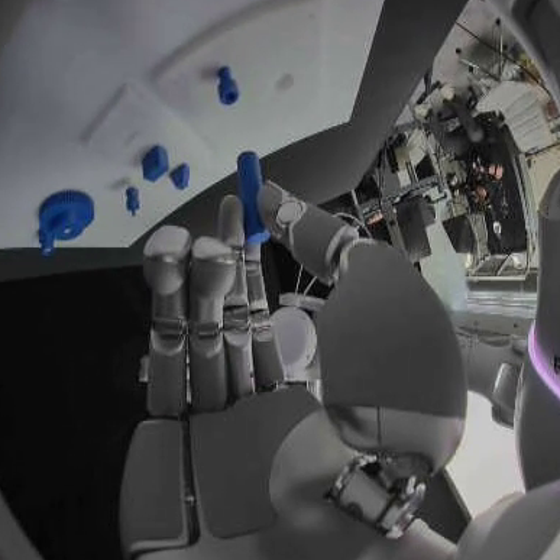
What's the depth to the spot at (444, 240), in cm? 269.6
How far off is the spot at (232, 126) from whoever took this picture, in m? 0.160
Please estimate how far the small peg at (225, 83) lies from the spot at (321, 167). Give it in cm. 28.9
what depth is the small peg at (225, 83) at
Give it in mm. 95
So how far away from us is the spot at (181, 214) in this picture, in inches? 11.8
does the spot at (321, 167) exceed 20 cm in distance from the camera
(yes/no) Yes
